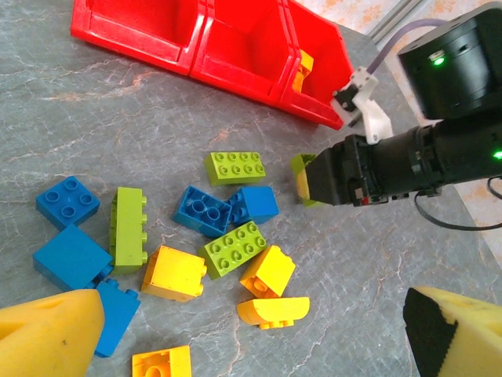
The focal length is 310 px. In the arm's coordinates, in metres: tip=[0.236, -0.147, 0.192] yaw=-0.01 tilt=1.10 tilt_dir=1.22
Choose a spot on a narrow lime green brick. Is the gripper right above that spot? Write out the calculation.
Narrow lime green brick: pixel (128, 219)
Where the gripper would land: (119, 346)
Error right in the picture: about -0.018 m, after correcting for the viewing angle (in raw pixels, the point is right of the landing spot)
Error up in the picture: about 0.086 m
Picture right, in the arm's axes = (cos(yaw), sin(yaw)) = (cos(-0.01), sin(-0.01)) = (1.000, -0.010)
Picture up, in the arm's axes = (-sin(yaw), cos(yaw)) = (0.010, 1.000)
Move = error right * picture right + error up * picture up = -0.018 * (1.000, -0.010) + 0.086 * (0.010, 1.000) = (-0.017, 0.086) m
Goal = tip + move = (0.236, -0.147) + (-0.017, 0.086) = (0.219, -0.061) m
Distance to move = sqrt((-0.017)^2 + 0.086^2) = 0.088 m
Lined up (within 0.02 m)? 0.088 >= 0.02, so no
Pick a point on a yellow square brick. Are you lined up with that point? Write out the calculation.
Yellow square brick: pixel (175, 271)
Where the gripper would land: (119, 346)
Error right in the picture: about 0.025 m
Error up in the picture: about 0.051 m
Picture right, in the arm's axes = (cos(yaw), sin(yaw)) = (cos(-0.01), sin(-0.01)) = (1.000, -0.010)
Picture up, in the arm's axes = (-sin(yaw), cos(yaw)) = (0.010, 1.000)
Move = error right * picture right + error up * picture up = 0.025 * (1.000, -0.010) + 0.051 * (0.010, 1.000) = (0.026, 0.051) m
Goal = tip + move = (0.236, -0.147) + (0.026, 0.051) = (0.262, -0.096) m
Distance to move = sqrt(0.026^2 + 0.051^2) = 0.057 m
Lined up (within 0.02 m)? 0.057 >= 0.02, so no
